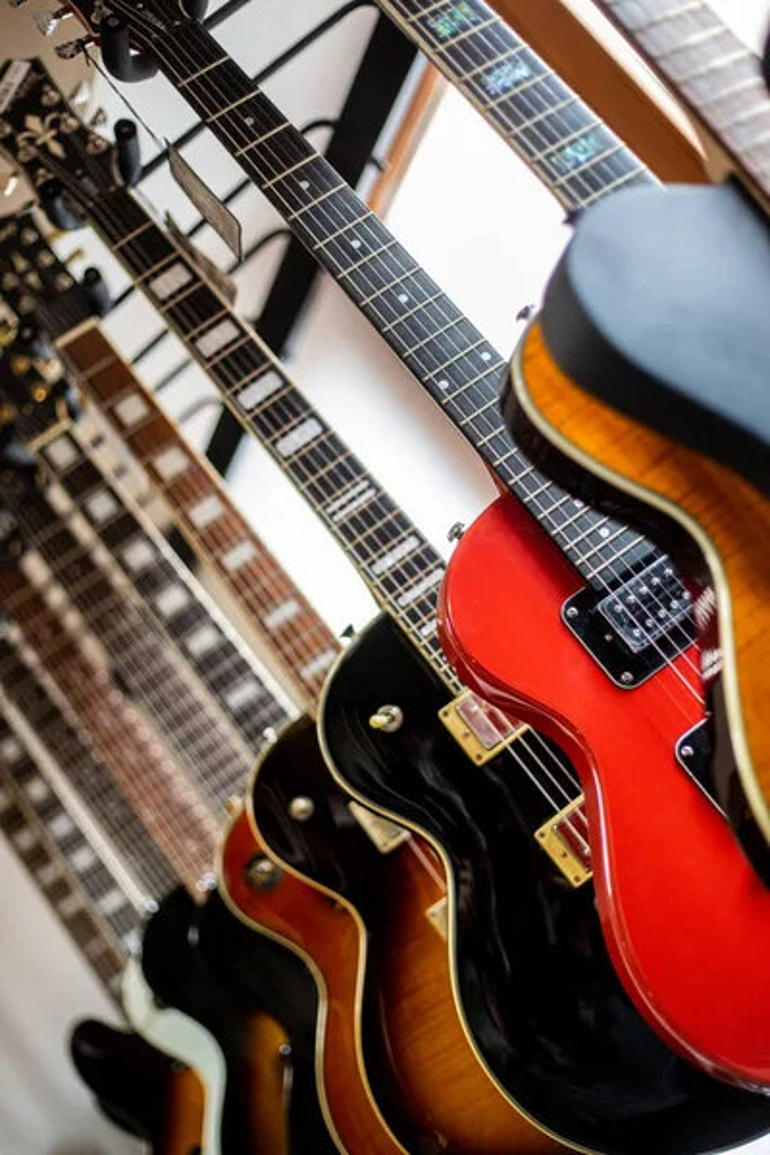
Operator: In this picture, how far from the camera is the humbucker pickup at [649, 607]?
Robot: Close to 127.0 cm.
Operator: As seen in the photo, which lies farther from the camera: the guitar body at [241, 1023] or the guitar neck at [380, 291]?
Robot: Farther: the guitar body
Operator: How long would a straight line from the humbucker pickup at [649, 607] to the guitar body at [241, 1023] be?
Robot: It's about 59.5 cm.
